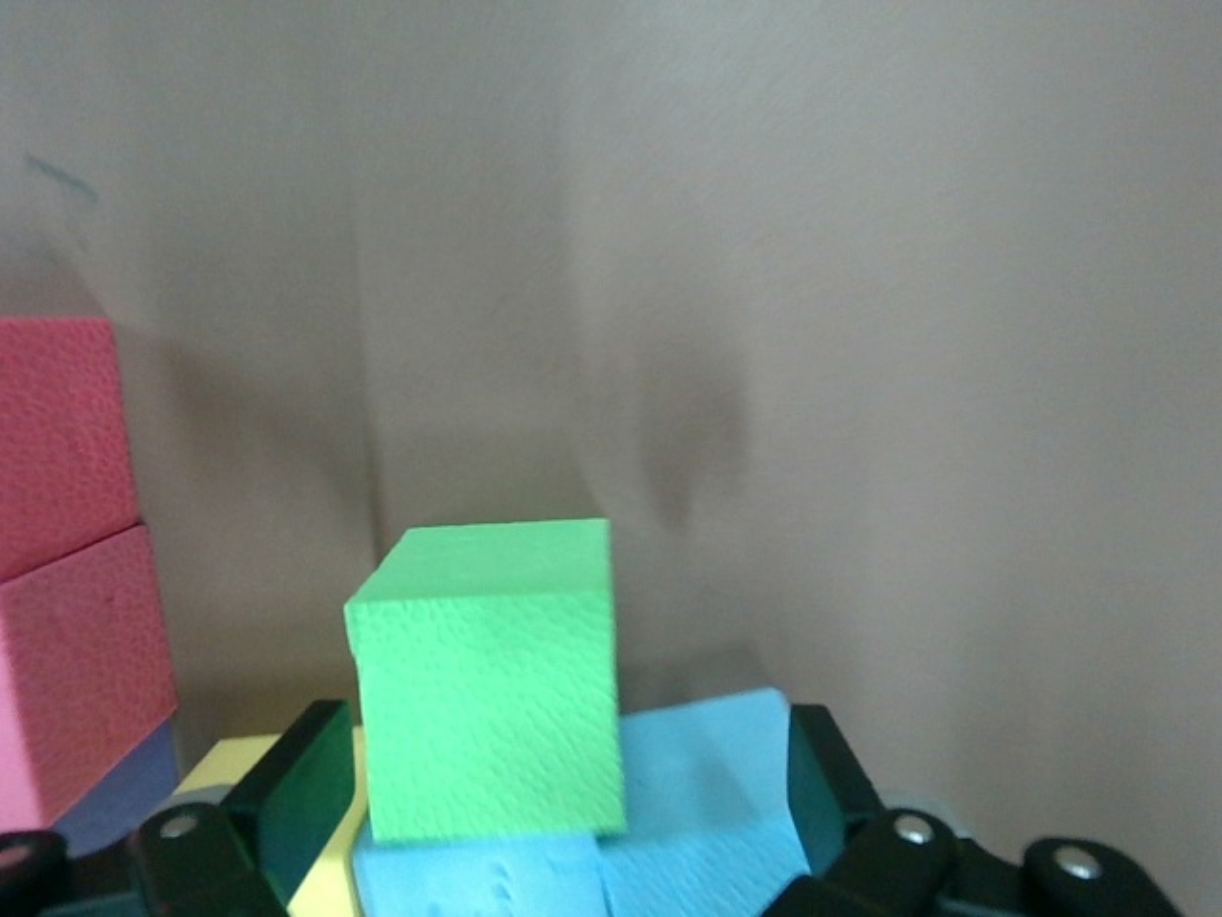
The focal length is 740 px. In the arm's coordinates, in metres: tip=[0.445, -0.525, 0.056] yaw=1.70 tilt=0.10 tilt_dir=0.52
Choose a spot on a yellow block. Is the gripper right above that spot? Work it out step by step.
Yellow block: at (329, 889)
Going straight down, the gripper lands at: (570, 744)
Gap right in the picture ≈ -0.058 m
Gap up in the picture ≈ -0.037 m
Picture right, in the arm's axes = (cos(yaw), sin(yaw)) = (cos(1.70), sin(1.70)) = (-0.129, 0.992)
Picture up, in the arm's axes = (-sin(yaw), cos(yaw)) = (-0.992, -0.129)
Move = gap right × picture right + gap up × picture up = -0.058 × (-0.129, 0.992) + (-0.037) × (-0.992, -0.129) = (0.044, -0.053) m
Target = tip + move = (0.445, -0.525) + (0.044, -0.053) = (0.489, -0.578) m
Length of the move = √(0.044² + (-0.053)²) = 0.069 m
Lined up (within 0.02 m)? 0.069 ≥ 0.02, so no
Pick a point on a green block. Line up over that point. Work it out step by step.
Green block: at (482, 625)
Going straight down, the gripper lands at: (570, 744)
Gap right in the picture ≈ -0.017 m
Gap up in the picture ≈ 0.029 m
Picture right, in the arm's axes = (cos(yaw), sin(yaw)) = (cos(1.70), sin(1.70)) = (-0.129, 0.992)
Picture up, in the arm's axes = (-sin(yaw), cos(yaw)) = (-0.992, -0.129)
Move = gap right × picture right + gap up × picture up = -0.017 × (-0.129, 0.992) + 0.029 × (-0.992, -0.129) = (-0.027, -0.021) m
Target = tip + move = (0.445, -0.525) + (-0.027, -0.021) = (0.418, -0.546) m
Length of the move = √((-0.027)² + (-0.021)²) = 0.034 m
Lined up already (within 0.02 m)? 0.034 ≥ 0.02, so no
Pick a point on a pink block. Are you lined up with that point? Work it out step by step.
Pink block: at (86, 679)
Going straight down, the gripper lands at: (570, 744)
Gap right in the picture ≈ -0.126 m
Gap up in the picture ≈ 0.004 m
Picture right, in the arm's axes = (cos(yaw), sin(yaw)) = (cos(1.70), sin(1.70)) = (-0.129, 0.992)
Picture up, in the arm's axes = (-sin(yaw), cos(yaw)) = (-0.992, -0.129)
Move = gap right × picture right + gap up × picture up = -0.126 × (-0.129, 0.992) + 0.004 × (-0.992, -0.129) = (0.012, -0.126) m
Target = tip + move = (0.445, -0.525) + (0.012, -0.126) = (0.457, -0.651) m
Length of the move = √(0.012² + (-0.126)²) = 0.127 m
Lined up (within 0.02 m)? 0.127 ≥ 0.02, so no
